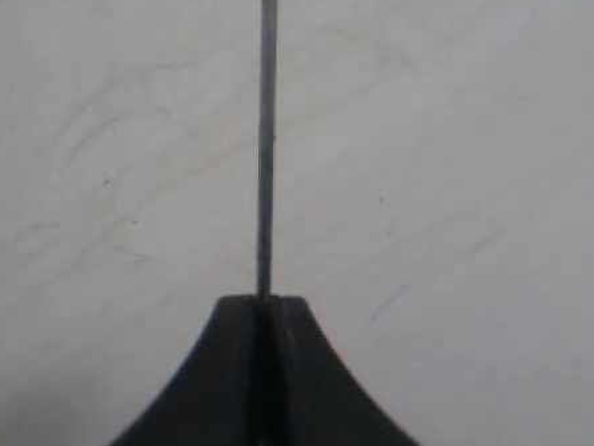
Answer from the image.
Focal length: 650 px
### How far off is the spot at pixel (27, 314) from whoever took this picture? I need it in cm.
17.3

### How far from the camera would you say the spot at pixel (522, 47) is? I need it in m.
0.145

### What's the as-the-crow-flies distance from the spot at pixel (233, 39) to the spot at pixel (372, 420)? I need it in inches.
3.8

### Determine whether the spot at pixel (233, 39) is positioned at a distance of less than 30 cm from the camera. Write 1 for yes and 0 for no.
1

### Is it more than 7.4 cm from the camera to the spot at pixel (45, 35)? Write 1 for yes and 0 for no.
1

